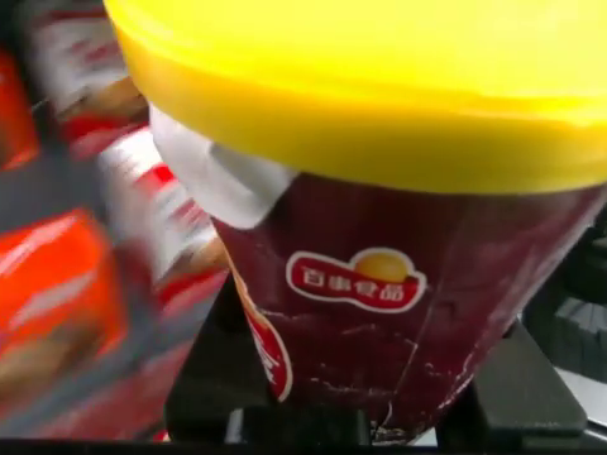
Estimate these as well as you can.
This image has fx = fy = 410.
(1) From this vantage point, how far off is the point at (x=6, y=254)? In inches, please. Leave out the unit.
Solution: 9.2
(2) From this vantage point, how far off is the point at (x=12, y=379)? In inches, please. Leave out the unit.
Solution: 10.7
(3) From this vantage point, how far off is the point at (x=65, y=320)? In inches, please. Leave out the unit.
Solution: 10.7
(4) From this vantage point, how far off is the point at (x=77, y=61)? In inches, please. Leave out the unit.
Solution: 15.7
(5) From this vantage point, how far off is the point at (x=135, y=306)? In inches, please. Leave out the unit.
Solution: 13.2
(6) From this vantage point, how far off is the point at (x=597, y=291)? In inches, please. Leave out the unit.
Solution: 20.2
